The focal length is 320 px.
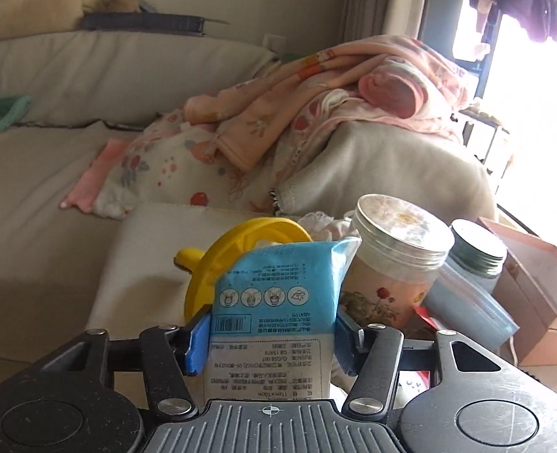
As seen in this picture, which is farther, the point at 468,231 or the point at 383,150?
the point at 383,150

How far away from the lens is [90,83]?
717 millimetres

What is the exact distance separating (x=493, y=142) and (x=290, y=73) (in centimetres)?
191.3

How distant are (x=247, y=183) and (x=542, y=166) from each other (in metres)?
2.358

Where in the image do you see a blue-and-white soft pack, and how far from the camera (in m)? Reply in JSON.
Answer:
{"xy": [275, 307], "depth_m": 0.116}

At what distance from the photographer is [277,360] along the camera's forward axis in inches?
4.20

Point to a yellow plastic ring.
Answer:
(225, 259)

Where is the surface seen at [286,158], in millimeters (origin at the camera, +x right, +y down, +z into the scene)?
(10, -82, 389)

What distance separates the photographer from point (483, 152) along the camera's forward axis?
6.293ft

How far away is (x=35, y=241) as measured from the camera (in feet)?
1.152

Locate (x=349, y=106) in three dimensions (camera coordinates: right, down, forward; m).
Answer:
(0.086, -0.145, 0.368)

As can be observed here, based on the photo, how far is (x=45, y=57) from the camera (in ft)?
2.105

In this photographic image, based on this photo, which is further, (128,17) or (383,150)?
(128,17)

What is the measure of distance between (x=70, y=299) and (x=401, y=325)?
36.5 cm

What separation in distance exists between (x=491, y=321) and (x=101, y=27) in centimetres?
102.1

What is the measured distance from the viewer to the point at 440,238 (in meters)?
0.199

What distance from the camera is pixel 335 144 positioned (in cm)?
34.7

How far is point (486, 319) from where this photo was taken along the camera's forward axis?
233mm

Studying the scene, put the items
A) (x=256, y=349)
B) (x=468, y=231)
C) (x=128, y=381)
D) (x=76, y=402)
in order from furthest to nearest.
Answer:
1. (x=468, y=231)
2. (x=128, y=381)
3. (x=256, y=349)
4. (x=76, y=402)
